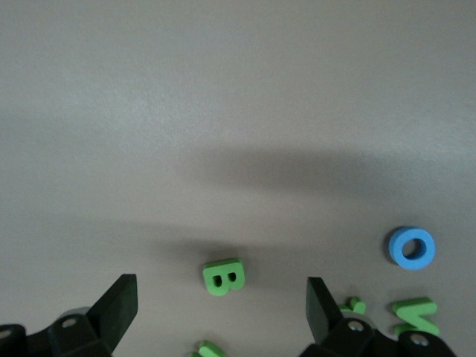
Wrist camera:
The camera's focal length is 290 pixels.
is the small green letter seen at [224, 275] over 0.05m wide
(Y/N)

N

